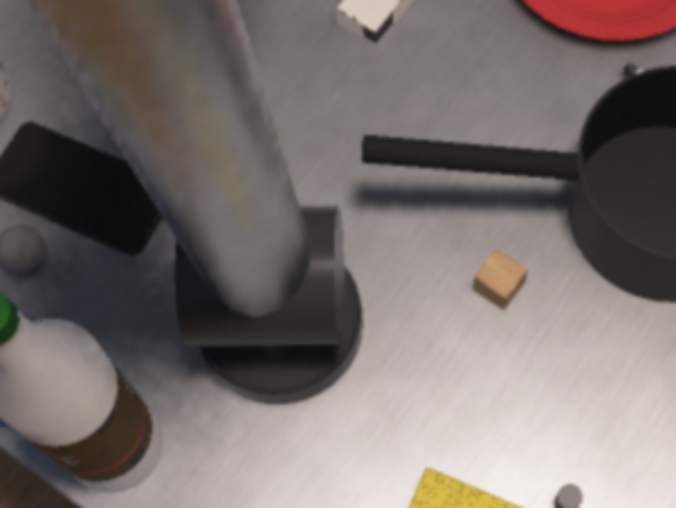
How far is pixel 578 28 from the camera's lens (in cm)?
105.5

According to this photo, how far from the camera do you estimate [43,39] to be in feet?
3.66

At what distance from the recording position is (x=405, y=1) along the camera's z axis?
1087 millimetres

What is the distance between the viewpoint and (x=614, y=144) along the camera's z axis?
1.03m

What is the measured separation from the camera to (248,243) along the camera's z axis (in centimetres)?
70.3

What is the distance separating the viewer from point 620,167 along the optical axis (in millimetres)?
1018

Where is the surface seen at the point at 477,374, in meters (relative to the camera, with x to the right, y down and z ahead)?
(0.112, 0.096, 0.960)

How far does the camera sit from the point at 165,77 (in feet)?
1.63

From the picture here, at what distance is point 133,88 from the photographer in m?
0.50

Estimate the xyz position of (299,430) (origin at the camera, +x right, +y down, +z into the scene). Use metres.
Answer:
(-0.030, 0.139, 0.953)

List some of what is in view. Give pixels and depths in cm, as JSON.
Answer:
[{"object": "pot", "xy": [652, 178], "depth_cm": 101.2}]
